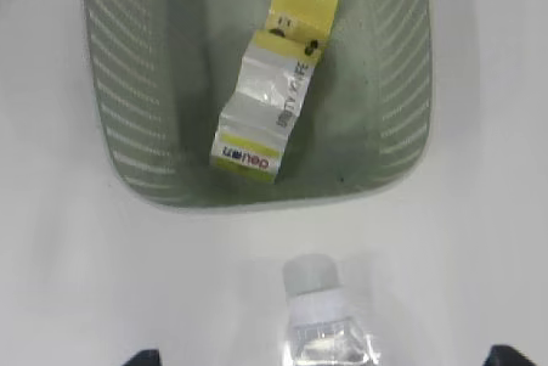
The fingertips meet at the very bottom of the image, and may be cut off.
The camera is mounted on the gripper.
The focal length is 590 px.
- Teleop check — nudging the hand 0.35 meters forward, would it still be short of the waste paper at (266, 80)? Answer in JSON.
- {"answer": false}
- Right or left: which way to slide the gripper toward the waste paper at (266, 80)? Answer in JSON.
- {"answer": "left"}
